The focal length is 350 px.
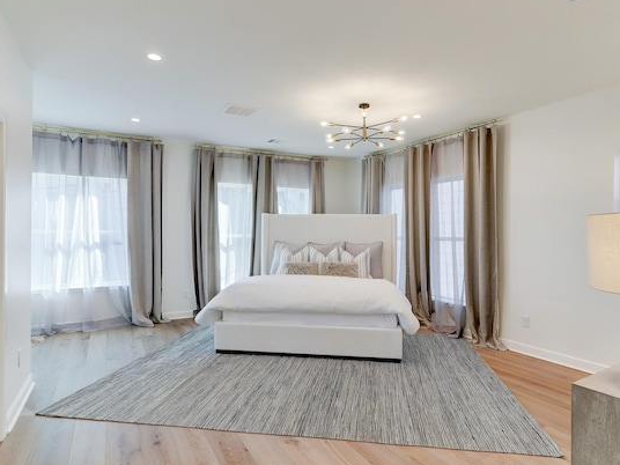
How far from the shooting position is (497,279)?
3794 millimetres

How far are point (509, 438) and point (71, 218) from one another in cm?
512

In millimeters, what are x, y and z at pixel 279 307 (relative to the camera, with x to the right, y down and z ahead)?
(-295, 736, 3420)

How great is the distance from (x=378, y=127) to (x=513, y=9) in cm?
234

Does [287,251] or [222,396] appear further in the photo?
[287,251]

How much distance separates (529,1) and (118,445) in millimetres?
3468

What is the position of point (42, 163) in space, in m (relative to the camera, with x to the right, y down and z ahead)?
(-3.27, -0.84, 4.41)

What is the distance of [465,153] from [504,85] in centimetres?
117

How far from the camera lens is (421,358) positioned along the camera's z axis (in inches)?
136

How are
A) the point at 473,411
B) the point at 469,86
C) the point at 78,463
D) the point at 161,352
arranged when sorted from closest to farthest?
the point at 78,463, the point at 473,411, the point at 469,86, the point at 161,352

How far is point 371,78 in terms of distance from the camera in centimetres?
287

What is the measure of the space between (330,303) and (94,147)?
374cm

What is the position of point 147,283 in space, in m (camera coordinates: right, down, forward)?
(-2.21, 0.71, 4.83)

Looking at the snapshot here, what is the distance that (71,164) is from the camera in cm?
455

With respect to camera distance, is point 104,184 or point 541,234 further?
point 104,184

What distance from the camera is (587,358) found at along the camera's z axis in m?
3.08

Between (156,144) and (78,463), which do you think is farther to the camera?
(156,144)

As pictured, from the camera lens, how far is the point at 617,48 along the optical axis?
231 centimetres

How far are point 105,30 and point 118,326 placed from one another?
3716 mm

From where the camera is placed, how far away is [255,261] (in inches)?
213

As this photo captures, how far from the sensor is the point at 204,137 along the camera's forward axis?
492cm

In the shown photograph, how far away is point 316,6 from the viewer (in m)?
1.98

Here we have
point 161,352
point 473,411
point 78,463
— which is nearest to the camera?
point 78,463
